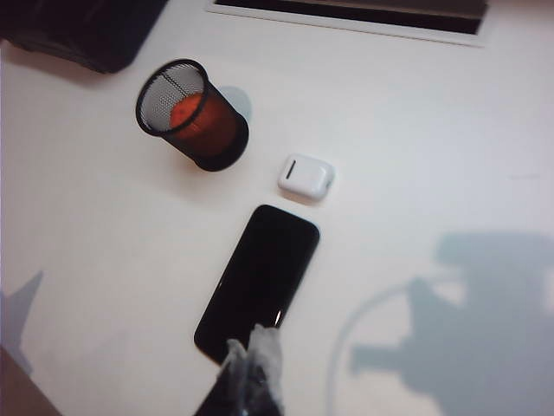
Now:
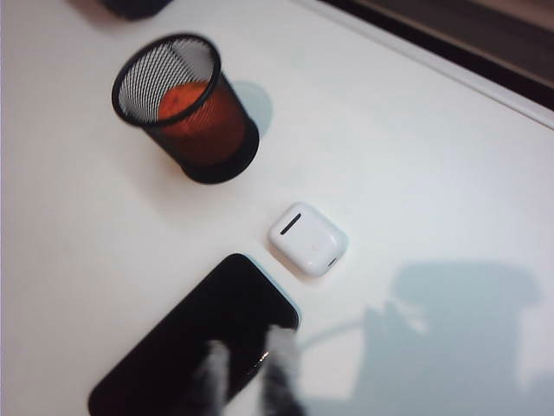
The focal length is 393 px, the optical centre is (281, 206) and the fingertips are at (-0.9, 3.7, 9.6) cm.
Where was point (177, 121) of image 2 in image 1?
[187, 125]
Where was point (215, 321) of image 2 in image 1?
[265, 254]
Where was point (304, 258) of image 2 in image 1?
[307, 188]
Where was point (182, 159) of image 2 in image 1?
[196, 155]
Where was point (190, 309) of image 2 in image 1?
[245, 253]
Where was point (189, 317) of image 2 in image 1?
[246, 258]
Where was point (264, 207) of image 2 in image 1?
[268, 169]
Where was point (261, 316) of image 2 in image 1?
[296, 239]
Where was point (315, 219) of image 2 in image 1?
[307, 160]
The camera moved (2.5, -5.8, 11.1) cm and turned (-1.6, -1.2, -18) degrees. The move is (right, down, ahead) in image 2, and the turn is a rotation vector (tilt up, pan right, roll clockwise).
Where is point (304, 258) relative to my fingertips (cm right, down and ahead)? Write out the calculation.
Match in image 1: (307, 188)
Lens distortion: small
Without the rotation = (307, 188) rotated by (1.6, 1.2, 18) degrees = (321, 187)
Parallax in y = 187 - 258 = -71 px
Pixels from centre = 187 - 206 = -19 px
Depth = (focal length * move down - pixels from centre * move ahead) / parallax = (393 * (-5.8) - (-19) * 11.1) / (-71) = (-2279.4 - (-210.9)) / (-71) = -2068.5 / (-71) = 29.1 cm
Right of the camera = (x - centre x) * depth / focal length = (304 - 281) * 29.1 / 393 = 1.7 cm
Down from the camera = (y - centre y) * depth / focal length = (258 - 206) * 29.1 / 393 = 3.9 cm
From the fingertips = (right, down, depth) - fingertips = (1.7, 3.9, 29.1) - (-0.9, 3.7, 9.6) = (2.6, 0.2, 19.5) cm
Is that point where the fingertips would close? no
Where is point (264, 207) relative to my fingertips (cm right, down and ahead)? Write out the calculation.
Match in image 1: (268, 169)
Lens distortion: small
Without the rotation = (268, 169) rotated by (1.6, 1.2, 18) degrees = (290, 157)
Parallax in y = 157 - 207 = -50 px
Pixels from centre = 157 - 206 = -49 px
Depth = (focal length * move down - pixels from centre * move ahead) / parallax = (393 * (-5.8) - (-49) * 11.1) / (-50) = (-2279.4 - (-543.9)) / (-50) = -1735.5 / (-50) = 34.7 cm
Right of the camera = (x - centre x) * depth / focal length = (264 - 281) * 34.7 / 393 = -1.5 cm
Down from the camera = (y - centre y) * depth / focal length = (207 - 206) * 34.7 / 393 = 0.1 cm
From the fingertips = (right, down, depth) - fingertips = (-1.5, 0.1, 34.7) - (-0.9, 3.7, 9.6) = (-0.6, -3.6, 25.1) cm
Is that point where the fingertips would close? no
